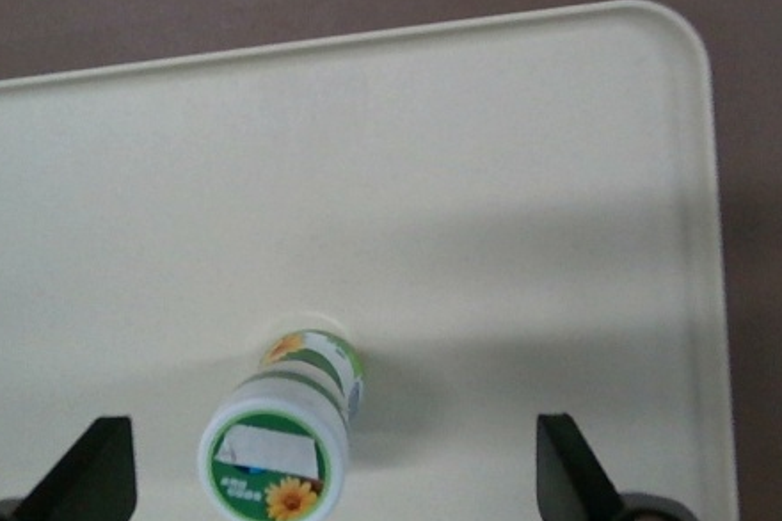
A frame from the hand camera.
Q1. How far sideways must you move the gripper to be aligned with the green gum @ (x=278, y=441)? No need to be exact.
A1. left: 0.03 m

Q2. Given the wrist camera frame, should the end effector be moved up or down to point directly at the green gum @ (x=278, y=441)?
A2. down

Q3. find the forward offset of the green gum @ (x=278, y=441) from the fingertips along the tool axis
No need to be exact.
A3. 0.08 m

